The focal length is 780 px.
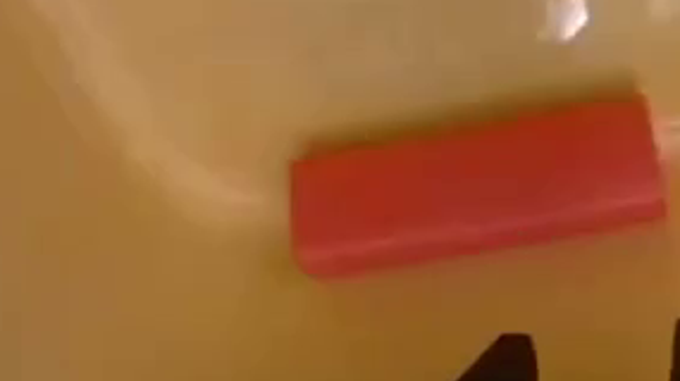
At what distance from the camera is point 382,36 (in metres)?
0.155

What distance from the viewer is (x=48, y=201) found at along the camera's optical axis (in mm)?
159

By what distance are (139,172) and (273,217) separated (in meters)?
0.029

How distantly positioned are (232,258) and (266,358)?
2.5cm

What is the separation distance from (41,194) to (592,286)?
0.108m

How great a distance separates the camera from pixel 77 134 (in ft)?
0.543

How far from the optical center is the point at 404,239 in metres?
0.157

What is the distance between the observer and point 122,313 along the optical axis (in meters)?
0.163

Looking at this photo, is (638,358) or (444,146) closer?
(638,358)

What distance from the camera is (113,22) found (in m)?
0.160

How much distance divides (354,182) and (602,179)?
0.051 meters

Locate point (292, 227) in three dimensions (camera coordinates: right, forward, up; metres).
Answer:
(-0.009, 0.166, -0.008)

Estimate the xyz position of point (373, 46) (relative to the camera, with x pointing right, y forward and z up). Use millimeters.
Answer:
(7, 156, 28)

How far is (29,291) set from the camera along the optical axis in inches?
5.98

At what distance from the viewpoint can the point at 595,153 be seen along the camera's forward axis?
0.149 metres

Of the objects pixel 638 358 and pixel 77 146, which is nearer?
pixel 638 358

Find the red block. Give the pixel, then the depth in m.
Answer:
[478,186], 0.155 m
